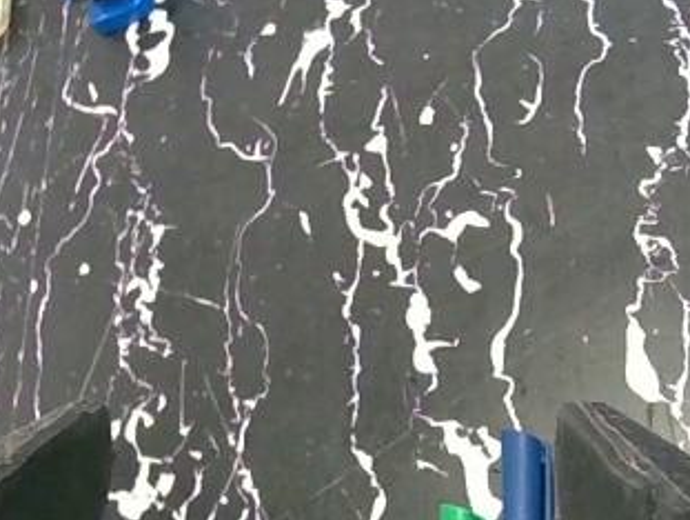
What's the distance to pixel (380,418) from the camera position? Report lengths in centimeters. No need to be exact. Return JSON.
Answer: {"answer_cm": 29}
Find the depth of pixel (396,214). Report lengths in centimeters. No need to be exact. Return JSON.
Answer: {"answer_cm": 31}
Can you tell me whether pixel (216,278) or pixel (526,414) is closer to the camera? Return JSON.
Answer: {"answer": "pixel (526,414)"}
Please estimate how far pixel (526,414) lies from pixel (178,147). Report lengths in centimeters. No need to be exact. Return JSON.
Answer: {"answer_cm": 19}
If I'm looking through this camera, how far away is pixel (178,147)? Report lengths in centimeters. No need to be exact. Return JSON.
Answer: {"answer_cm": 37}
